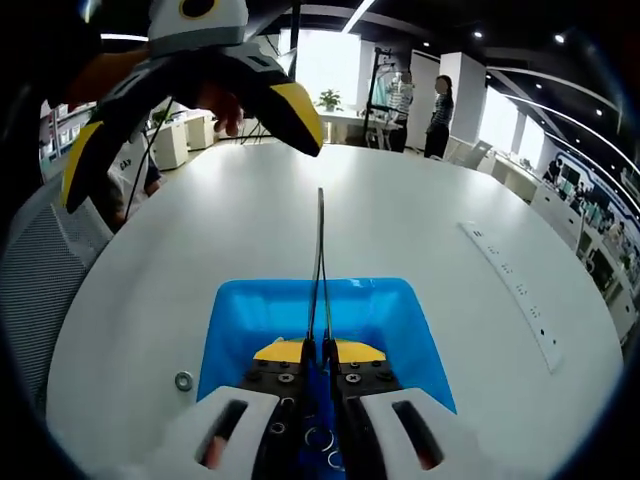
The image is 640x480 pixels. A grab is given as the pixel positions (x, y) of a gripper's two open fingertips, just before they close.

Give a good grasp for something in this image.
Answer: [[310, 217], [330, 218]]

